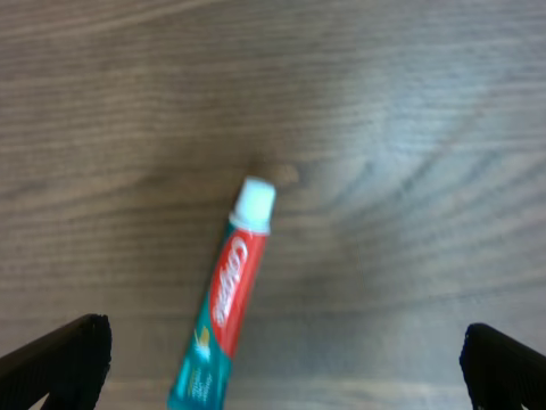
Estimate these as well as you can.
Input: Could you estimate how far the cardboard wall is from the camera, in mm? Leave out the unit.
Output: Cardboard wall not visible
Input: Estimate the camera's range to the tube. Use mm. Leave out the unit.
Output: 195
